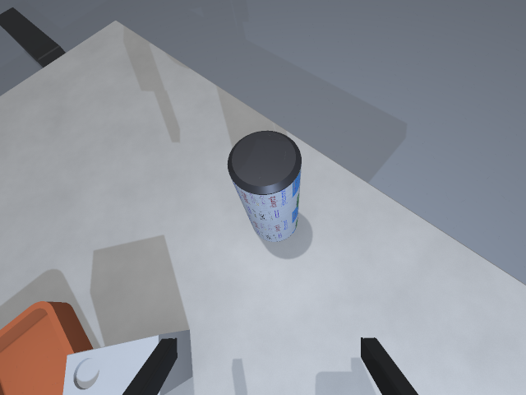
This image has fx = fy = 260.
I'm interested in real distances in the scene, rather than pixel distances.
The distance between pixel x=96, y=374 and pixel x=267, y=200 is 19 centimeters.
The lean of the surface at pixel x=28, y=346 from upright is 90°.
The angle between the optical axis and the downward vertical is 25°.
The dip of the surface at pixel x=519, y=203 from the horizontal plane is 0°.
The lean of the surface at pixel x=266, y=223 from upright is 0°.
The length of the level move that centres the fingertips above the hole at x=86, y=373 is 15 centimeters.
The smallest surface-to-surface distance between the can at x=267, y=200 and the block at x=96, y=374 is 12 centimeters.
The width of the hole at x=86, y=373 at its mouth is 2 centimeters.
